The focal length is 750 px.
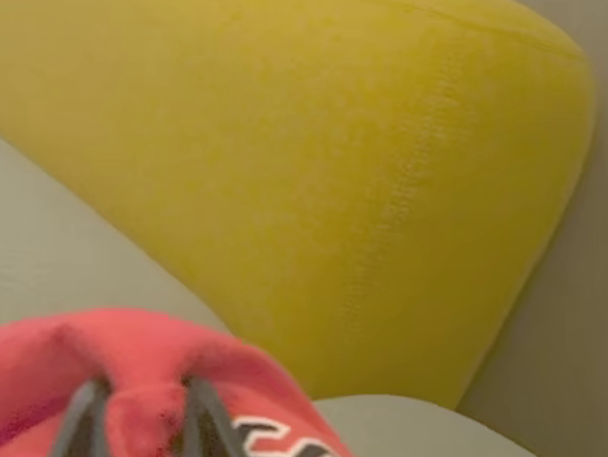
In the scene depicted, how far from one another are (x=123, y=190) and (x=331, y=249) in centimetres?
32.4

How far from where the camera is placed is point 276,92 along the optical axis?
2.495ft

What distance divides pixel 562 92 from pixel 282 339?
347 millimetres

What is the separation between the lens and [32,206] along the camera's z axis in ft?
2.55

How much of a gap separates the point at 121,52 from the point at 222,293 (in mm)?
348

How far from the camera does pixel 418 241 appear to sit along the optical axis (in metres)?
0.72

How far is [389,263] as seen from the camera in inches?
28.11

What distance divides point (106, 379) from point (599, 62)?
880 mm

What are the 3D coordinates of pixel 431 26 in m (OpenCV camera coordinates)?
(0.102, -0.168, 0.700)

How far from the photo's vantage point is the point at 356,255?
2.323 ft

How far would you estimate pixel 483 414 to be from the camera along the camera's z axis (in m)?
0.95

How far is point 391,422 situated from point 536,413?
37.5 centimetres

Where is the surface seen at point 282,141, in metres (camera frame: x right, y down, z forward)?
(-0.023, -0.082, 0.754)

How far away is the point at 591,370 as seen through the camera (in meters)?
0.88

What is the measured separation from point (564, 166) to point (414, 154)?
0.21m

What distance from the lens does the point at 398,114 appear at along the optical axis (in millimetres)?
690

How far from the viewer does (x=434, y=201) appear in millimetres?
704

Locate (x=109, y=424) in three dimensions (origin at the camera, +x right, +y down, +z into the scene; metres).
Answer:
(-0.023, 0.023, 0.086)
